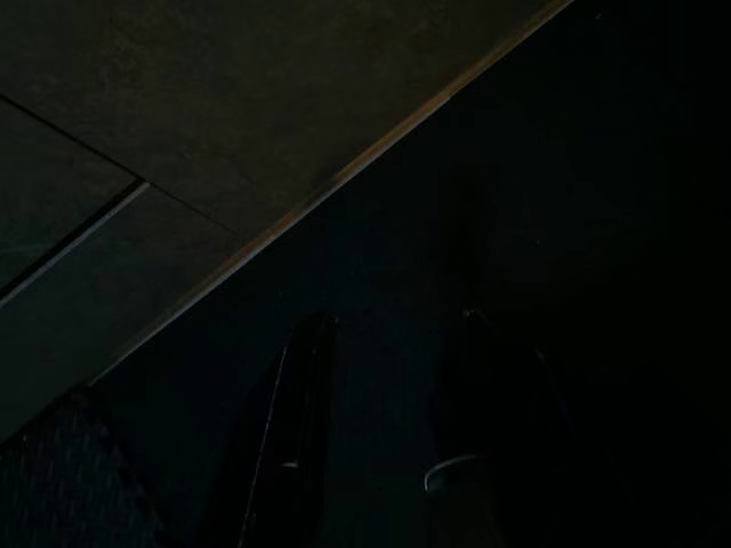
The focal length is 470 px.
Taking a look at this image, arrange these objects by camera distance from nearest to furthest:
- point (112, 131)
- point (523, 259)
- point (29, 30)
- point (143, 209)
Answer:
1. point (29, 30)
2. point (112, 131)
3. point (143, 209)
4. point (523, 259)

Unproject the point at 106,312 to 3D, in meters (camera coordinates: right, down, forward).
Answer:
(-0.319, 0.055, 0.563)

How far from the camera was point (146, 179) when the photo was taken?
1.385ft

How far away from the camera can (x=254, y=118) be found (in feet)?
1.469

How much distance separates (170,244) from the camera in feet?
1.754

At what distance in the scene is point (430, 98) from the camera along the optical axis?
0.655 m

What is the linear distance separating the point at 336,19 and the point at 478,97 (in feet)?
1.307

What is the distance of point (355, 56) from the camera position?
471 millimetres

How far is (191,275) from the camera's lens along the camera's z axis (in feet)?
2.068

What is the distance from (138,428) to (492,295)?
0.591m

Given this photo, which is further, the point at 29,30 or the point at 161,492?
the point at 161,492

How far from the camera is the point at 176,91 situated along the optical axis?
14.35 inches

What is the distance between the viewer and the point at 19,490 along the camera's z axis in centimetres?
73.3

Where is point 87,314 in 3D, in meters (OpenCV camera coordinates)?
(-0.328, 0.056, 0.538)

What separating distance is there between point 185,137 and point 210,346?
41.6 cm

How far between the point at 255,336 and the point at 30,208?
406 millimetres

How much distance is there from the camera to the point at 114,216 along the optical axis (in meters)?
0.433

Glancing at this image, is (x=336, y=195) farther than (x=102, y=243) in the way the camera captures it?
Yes

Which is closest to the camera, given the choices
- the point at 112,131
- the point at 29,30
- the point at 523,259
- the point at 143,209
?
the point at 29,30

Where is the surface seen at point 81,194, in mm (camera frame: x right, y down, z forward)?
(-240, -61, 387)

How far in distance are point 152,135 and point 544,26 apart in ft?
2.157

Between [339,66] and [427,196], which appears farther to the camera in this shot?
[427,196]

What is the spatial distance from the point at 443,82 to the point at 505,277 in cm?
29.3
